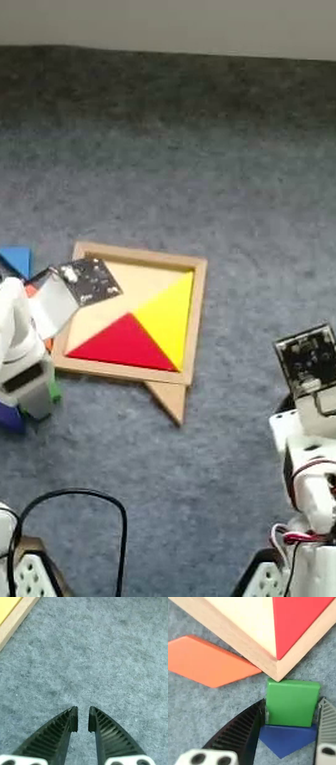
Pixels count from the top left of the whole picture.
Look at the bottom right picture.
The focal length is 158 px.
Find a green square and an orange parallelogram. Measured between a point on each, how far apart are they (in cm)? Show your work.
Green square: at (292, 702), depth ≈ 10.7 cm
Orange parallelogram: at (205, 663), depth ≈ 9.6 cm
Difference across the image ≈ 6.0 cm
Depth difference = 10.7 - 9.6 = 1.1 cm
Distance = √(difference across the image² + depth difference²) = √(6.0² + 1.1²) = 6.1 cm
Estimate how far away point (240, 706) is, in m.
0.121
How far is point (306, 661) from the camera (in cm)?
10.6
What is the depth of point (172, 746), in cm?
13.9
